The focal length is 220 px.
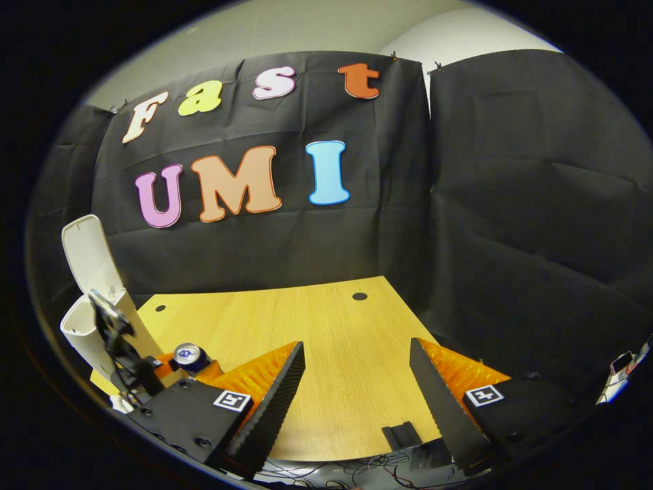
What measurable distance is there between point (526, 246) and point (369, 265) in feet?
2.13

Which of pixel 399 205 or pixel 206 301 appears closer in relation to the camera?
pixel 206 301

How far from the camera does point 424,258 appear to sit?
101.9cm

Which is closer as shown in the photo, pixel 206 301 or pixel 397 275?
pixel 206 301

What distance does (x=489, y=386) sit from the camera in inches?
2.28

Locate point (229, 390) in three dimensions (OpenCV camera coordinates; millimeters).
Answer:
(-50, 77, 78)

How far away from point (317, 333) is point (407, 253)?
643mm

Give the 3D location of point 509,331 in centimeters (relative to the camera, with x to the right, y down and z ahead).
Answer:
(63.2, 32.6, 52.7)

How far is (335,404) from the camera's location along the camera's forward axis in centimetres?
30.1

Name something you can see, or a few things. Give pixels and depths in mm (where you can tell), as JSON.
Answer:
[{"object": "black cloth wall", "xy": [532, 204], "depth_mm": 449}, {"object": "garbage bin", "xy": [82, 333]}, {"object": "pop can", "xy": [189, 355]}]

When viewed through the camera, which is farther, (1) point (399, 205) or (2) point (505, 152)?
(1) point (399, 205)

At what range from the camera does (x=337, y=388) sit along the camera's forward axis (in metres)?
0.34

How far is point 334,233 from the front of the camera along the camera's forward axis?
918 millimetres

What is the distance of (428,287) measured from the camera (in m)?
1.04

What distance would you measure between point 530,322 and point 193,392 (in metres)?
0.82

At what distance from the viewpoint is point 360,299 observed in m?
0.71

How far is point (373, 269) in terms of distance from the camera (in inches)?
38.42

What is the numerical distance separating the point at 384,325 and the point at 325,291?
296 millimetres
